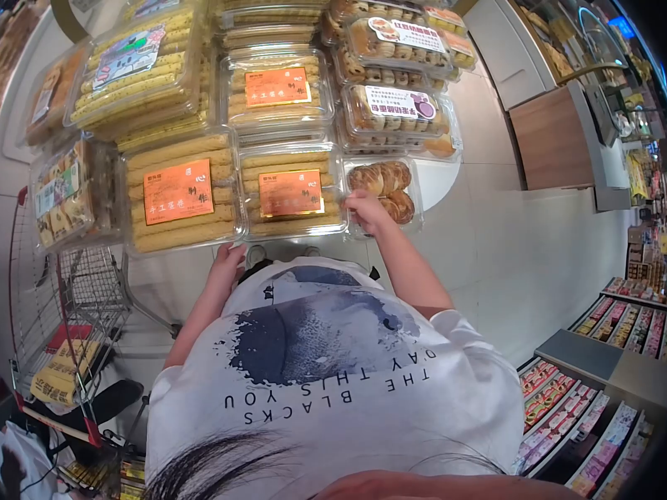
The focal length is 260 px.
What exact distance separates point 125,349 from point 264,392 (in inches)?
62.92

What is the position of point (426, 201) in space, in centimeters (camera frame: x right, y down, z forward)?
(29.9, -15.1, 76.6)

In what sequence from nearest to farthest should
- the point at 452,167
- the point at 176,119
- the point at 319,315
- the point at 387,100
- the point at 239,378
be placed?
the point at 239,378
the point at 319,315
the point at 176,119
the point at 387,100
the point at 452,167

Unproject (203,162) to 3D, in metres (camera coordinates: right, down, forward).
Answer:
(-0.203, -0.139, 0.351)

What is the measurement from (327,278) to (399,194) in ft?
1.326

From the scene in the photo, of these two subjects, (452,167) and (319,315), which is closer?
(319,315)

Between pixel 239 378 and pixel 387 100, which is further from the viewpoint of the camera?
pixel 387 100

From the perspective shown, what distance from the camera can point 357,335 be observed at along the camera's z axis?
0.746 feet

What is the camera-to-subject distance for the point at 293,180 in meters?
0.507

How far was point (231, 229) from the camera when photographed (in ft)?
1.262

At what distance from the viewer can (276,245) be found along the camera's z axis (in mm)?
1290

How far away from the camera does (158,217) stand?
0.343 m

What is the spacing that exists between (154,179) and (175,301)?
1.062m

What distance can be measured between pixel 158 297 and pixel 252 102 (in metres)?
1.225

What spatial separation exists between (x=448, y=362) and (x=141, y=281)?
4.908 ft

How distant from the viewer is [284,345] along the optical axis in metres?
0.228

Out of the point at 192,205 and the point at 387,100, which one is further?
the point at 387,100

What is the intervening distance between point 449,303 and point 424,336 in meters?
0.210

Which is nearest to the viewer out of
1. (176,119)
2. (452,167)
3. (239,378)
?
(239,378)

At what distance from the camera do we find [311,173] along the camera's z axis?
0.513m

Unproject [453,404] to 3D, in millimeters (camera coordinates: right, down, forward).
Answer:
(107, 133, 175)

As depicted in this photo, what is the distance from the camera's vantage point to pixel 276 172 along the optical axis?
0.504m

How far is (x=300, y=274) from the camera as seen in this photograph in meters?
0.357
